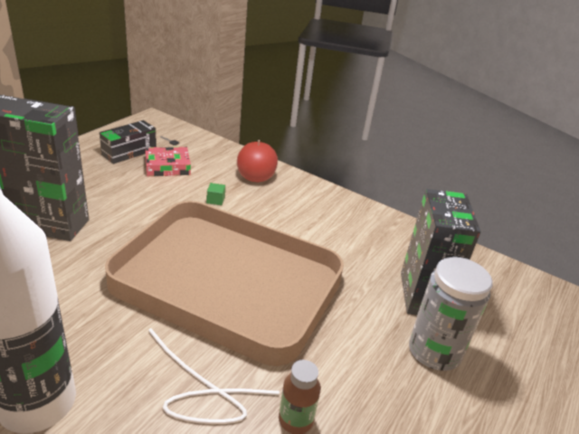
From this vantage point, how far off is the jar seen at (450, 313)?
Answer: 669 millimetres
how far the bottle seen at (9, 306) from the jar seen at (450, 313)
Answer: 494 millimetres
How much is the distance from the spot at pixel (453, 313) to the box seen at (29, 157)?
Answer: 638 millimetres
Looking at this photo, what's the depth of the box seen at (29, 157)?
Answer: 785 millimetres
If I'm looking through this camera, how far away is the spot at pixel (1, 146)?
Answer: 783 millimetres
